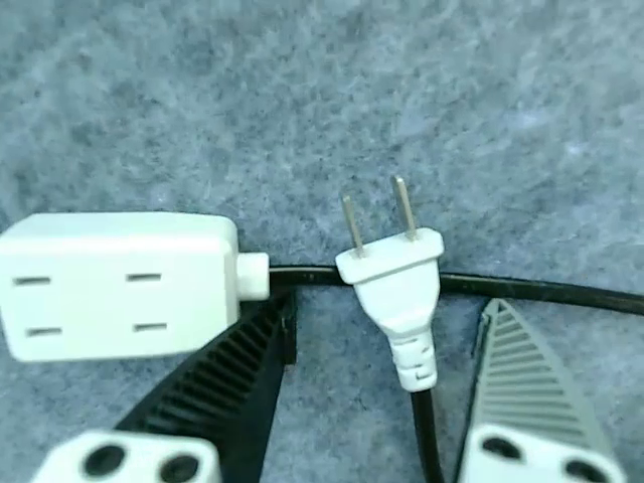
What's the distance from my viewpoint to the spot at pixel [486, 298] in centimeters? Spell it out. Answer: Twelve centimetres.
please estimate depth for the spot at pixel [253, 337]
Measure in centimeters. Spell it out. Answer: Eleven centimetres.
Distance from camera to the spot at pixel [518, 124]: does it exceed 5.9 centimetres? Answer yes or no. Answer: Yes.
